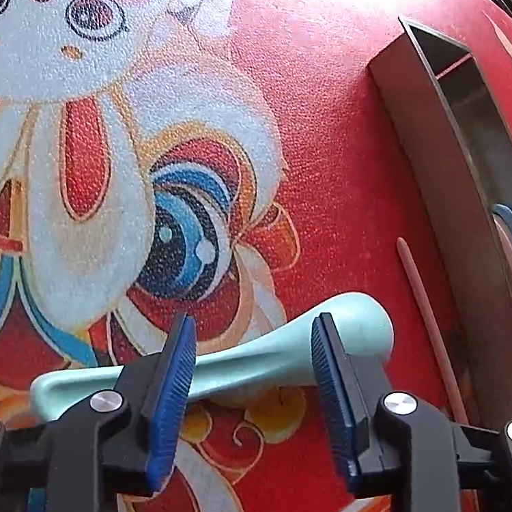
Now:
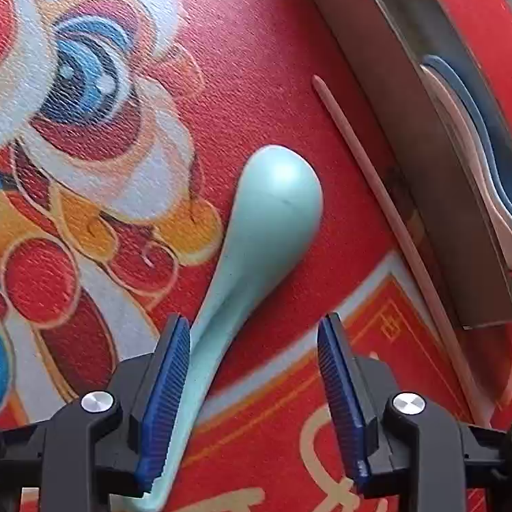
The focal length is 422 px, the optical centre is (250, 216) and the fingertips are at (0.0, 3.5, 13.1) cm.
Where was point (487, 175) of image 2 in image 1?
out of view
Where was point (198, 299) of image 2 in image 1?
[277, 473]
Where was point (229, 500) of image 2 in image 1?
out of view
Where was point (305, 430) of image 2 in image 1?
out of view
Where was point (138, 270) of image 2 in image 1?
[228, 449]
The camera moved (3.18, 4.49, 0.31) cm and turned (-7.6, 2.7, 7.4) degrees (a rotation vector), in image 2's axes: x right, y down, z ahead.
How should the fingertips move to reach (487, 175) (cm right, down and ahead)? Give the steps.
Match in image 1: out of view, so can't triangulate
Depth ≈ 22.6 cm
Right of the camera ≈ 14.4 cm
Down from the camera ≈ -2.5 cm
From the fingertips = (right, down, depth) - fingertips = (14.4, -2.5, 22.6) - (0.0, 3.5, 13.1) = (14.4, -6.0, 9.5) cm
Is that point where the fingertips would close? no
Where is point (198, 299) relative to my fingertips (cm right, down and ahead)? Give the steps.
Match in image 1: (277, 473)
Lens distortion: too large to triangulate
Depth ≈ 14.1 cm
Right of the camera = (x - centre x) × depth / focal length = (198 - 250) × 14.1 / 422 = -1.7 cm
Down from the camera = (y - centre y) × depth / focal length = (299 - 216) × 14.1 / 422 = 2.8 cm
From the fingertips = (right, down, depth) - fingertips = (-1.7, 2.8, 14.1) - (0.0, 3.5, 13.1) = (-1.7, -0.7, 1.0) cm
Is that point where the fingertips would close? maybe
